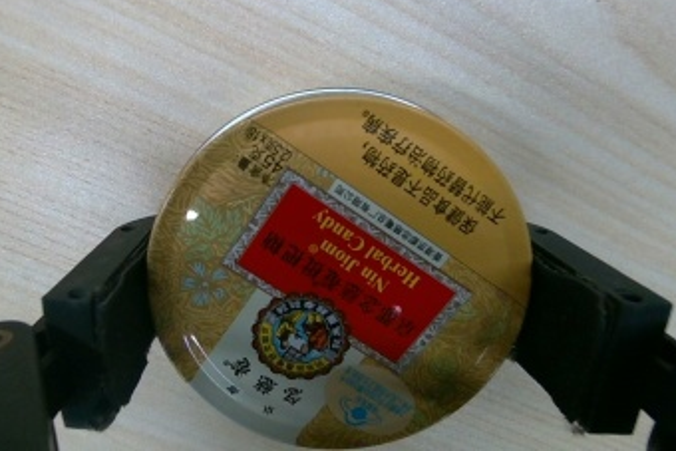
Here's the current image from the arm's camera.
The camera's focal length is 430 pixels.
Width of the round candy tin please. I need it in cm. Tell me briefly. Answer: The real width of the round candy tin is roughly 6.1cm.
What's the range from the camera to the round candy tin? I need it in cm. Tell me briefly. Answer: Measured from the camera, the round candy tin is 6.7cm away.
